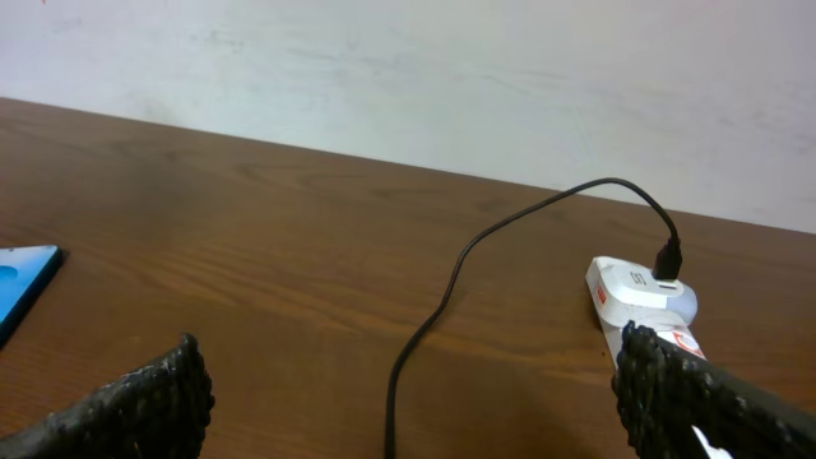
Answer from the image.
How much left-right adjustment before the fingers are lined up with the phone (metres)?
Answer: left: 0.319 m
